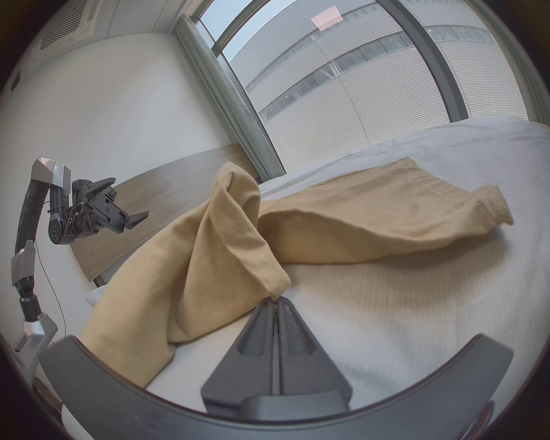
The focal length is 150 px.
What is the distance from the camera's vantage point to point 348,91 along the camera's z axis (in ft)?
2.346

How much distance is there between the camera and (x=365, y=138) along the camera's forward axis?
2.678 ft

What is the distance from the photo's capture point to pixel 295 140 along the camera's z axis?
1.127 metres

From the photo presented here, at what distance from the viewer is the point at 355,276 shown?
79mm

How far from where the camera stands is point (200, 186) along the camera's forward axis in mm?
1001

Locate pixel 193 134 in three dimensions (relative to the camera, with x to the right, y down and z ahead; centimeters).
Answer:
(-68.7, -72.7, 104.5)

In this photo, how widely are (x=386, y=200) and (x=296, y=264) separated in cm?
11.1

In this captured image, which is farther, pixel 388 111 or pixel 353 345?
pixel 388 111

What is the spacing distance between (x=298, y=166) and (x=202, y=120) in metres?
0.973

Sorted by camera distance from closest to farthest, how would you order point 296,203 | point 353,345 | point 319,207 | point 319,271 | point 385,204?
point 353,345 < point 319,271 < point 385,204 < point 319,207 < point 296,203

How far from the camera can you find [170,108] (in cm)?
91.0

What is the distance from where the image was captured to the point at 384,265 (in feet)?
0.239

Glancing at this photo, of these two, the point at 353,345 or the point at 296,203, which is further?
the point at 296,203

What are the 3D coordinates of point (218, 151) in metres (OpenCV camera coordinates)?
(-0.477, -0.596, 1.152)

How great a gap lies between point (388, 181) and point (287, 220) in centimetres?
15.6

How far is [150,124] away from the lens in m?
0.799

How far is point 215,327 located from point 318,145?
3.965 feet

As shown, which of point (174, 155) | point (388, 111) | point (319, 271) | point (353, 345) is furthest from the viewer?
point (174, 155)

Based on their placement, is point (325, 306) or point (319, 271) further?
point (319, 271)

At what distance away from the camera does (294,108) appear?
995mm

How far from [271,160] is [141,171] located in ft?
3.282

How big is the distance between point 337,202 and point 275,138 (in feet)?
4.182

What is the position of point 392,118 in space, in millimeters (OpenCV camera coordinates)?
(726, -637, 650)
